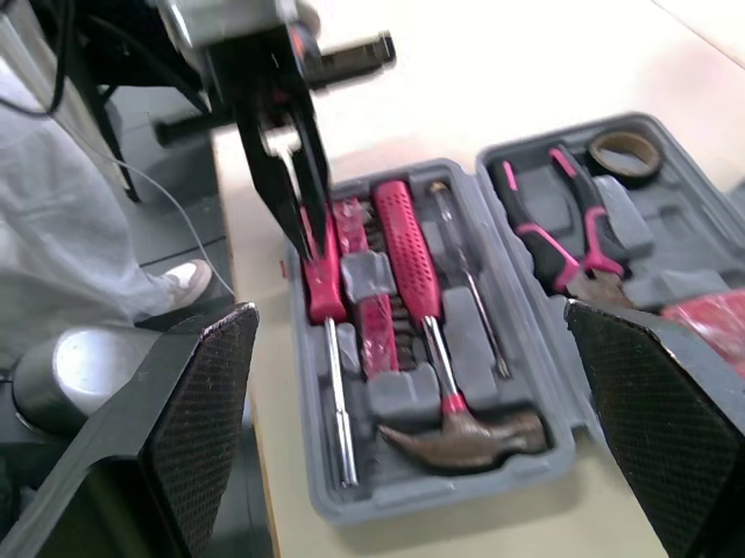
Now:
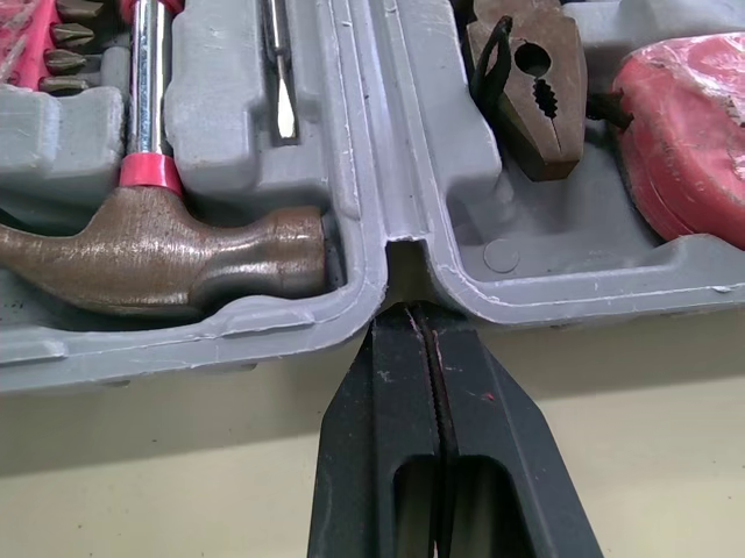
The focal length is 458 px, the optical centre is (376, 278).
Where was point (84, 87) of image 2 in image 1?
[415, 366]
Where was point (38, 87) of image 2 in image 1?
[399, 368]
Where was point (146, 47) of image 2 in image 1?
[435, 342]
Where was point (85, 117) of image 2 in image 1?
[422, 381]
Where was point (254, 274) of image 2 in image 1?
[516, 445]
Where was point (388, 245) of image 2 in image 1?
[571, 428]
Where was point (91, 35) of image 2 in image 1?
[408, 338]
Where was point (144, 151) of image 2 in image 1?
[452, 393]
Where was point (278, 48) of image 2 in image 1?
[492, 336]
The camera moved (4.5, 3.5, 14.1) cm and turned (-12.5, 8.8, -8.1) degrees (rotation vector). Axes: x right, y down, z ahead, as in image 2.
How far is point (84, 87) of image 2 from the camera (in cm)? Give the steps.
Same point in image 1: (415, 366)
Lens distortion: small
With the camera's turn undone = (415, 366) rotated by (12.5, -8.8, 8.1) degrees = (339, 265)
Parallax in x = 339 - 84 = 255 px
Pixels from centre = 339 - 376 = -37 px
Depth = (focal length * move right - pixels from centre * move ahead) / parallax = (458 * 4.5 - (-37) * 14.1) / 255 = (2061 - (-521.7)) / 255 = 2582.7 / 255 = 10.1 cm
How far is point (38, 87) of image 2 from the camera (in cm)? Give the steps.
Same point in image 1: (399, 368)
Lens distortion: small
With the camera's turn undone = (399, 368) rotated by (12.5, -8.8, 8.1) degrees = (323, 265)
Parallax in x = 323 - 38 = 285 px
Pixels from centre = 323 - 376 = -53 px
Depth = (focal length * move right - pixels from centre * move ahead) / parallax = (458 * 4.5 - (-53) * 14.1) / 285 = (2061 - (-747.3)) / 285 = 2808.3 / 285 = 9.9 cm
